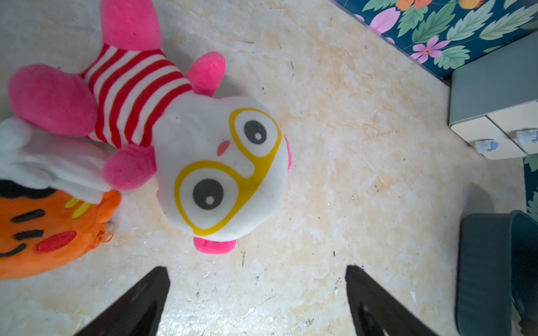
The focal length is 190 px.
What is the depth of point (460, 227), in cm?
37.0
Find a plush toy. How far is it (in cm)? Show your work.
Position in the image: (213, 147)
Opposite edges: (92, 63), (279, 205)
Apparent size = √((279 - 92)² + (205 - 63)²) = 235 px
True size ≈ 17.3 cm
Distance from the camera = focal length × true size / apparent size = 190 × 17.3 / 235 = 14.0 cm
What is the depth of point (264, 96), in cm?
24.4
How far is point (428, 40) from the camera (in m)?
0.370
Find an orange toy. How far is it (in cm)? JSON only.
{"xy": [53, 226], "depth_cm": 12.0}
